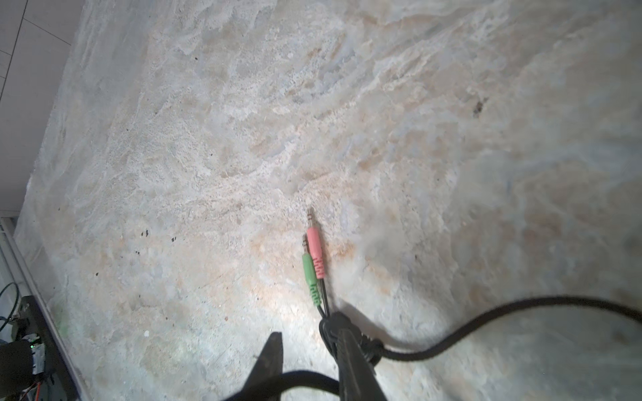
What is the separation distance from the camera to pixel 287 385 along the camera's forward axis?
0.120m

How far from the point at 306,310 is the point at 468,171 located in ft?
0.450

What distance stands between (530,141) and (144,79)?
38.1 cm

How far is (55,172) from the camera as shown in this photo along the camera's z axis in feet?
1.218

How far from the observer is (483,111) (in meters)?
0.132

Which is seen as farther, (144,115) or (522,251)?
(144,115)

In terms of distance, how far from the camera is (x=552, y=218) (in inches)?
4.58

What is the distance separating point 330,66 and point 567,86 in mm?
139

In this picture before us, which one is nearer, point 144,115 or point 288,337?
point 288,337

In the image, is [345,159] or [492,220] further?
[345,159]

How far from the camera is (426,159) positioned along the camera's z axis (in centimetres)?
14.3

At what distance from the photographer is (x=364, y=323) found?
0.151 meters

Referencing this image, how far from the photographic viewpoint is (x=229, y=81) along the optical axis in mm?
220

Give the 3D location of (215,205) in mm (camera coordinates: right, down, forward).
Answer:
(-90, -9, 216)

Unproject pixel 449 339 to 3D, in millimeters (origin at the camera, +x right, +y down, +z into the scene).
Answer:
(82, 67, 131)

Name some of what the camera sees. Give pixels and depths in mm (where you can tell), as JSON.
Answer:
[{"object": "limp cord", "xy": [488, 316]}, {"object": "plugs", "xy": [314, 256], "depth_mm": 163}]

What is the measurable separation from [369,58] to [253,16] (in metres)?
0.129

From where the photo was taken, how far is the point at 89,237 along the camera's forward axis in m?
0.312
